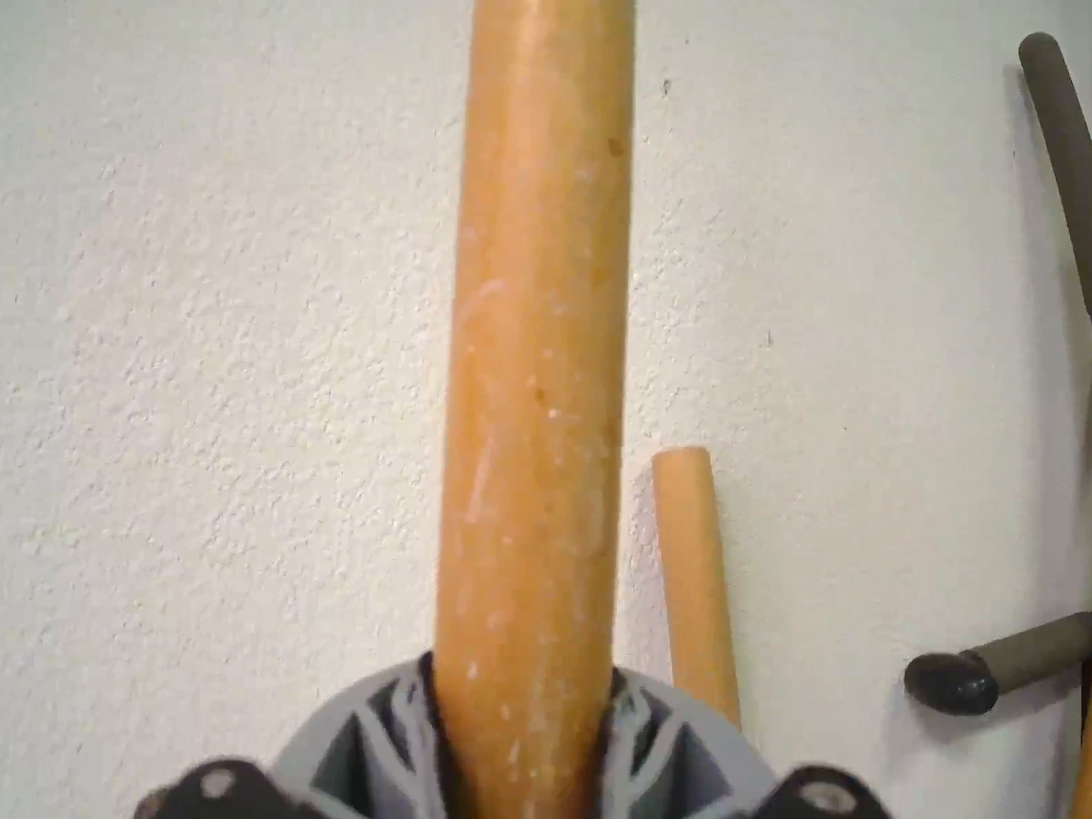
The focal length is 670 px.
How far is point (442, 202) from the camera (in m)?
0.325
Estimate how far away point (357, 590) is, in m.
0.307
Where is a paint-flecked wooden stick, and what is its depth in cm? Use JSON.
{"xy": [538, 339], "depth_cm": 10.7}
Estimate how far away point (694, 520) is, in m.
0.325
